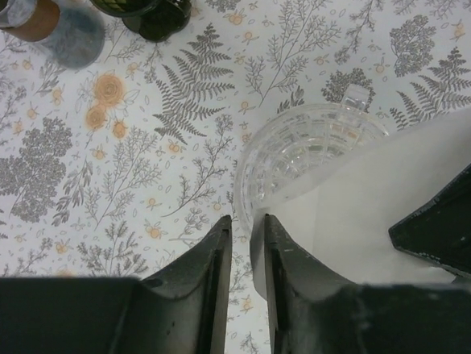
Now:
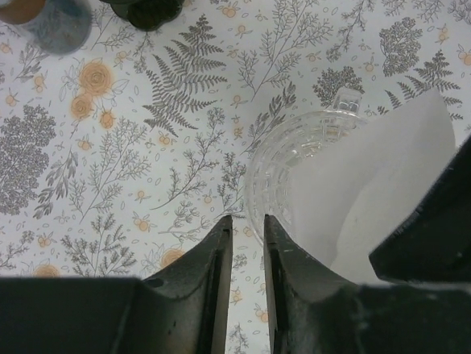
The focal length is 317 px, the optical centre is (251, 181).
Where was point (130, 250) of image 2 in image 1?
[142, 257]
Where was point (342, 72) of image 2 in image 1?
[352, 74]
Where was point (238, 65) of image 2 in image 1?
[246, 72]
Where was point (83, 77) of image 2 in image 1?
[97, 89]
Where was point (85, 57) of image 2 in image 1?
[99, 70]
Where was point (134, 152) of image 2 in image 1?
[145, 160]
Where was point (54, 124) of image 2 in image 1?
[70, 135]
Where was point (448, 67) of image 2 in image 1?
[465, 64]
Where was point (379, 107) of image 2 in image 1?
[391, 109]
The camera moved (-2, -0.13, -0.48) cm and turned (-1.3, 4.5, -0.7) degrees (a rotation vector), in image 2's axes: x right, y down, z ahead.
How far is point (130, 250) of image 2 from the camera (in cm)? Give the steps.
Same point in image 1: (142, 257)
Lens distortion: small
With the camera's turn undone = (142, 257) rotated by (1.3, -4.5, 0.7) degrees = (113, 250)
Disparity in x = 113 − 130 = -17 px
Pixels from centre = 113 − 251 = -138 px
Depth = (focal length × move right − pixels from centre × move ahead) / disparity = (317 × (-2) − (-138) × (-0.48)) / (-17) = (-634 − 66.24) / (-17) = -700.24 / (-17) = 41.2 cm
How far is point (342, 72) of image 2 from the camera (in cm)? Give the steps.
Same point in image 1: (352, 74)
Lens distortion: small
With the camera's turn undone = (352, 74) rotated by (1.3, -4.5, 0.7) degrees = (327, 69)
Disparity in x = 327 − 342 = -15 px
Pixels from centre = 327 − 251 = 76 px
Depth = (focal length × move right − pixels from centre × move ahead) / disparity = (317 × (-2) − 76 × (-0.48)) / (-15) = (-634 − (-36.48)) / (-15) = -597.52 / (-15) = 39.8 cm
